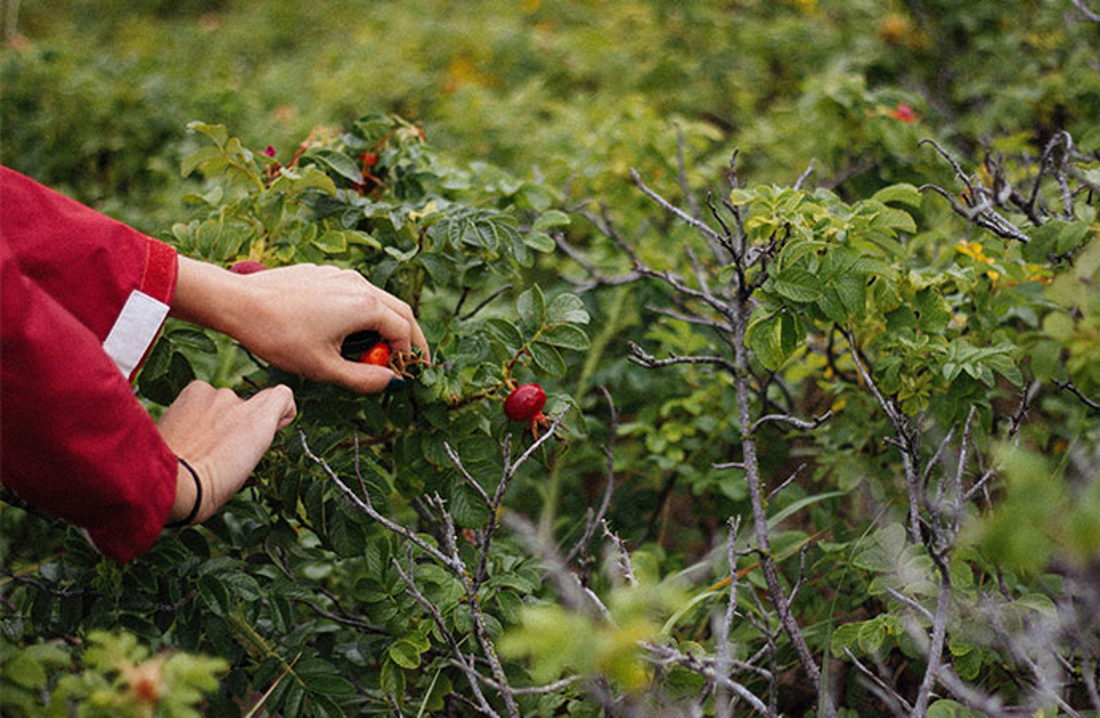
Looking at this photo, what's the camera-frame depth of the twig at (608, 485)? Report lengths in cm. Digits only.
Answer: 100.2
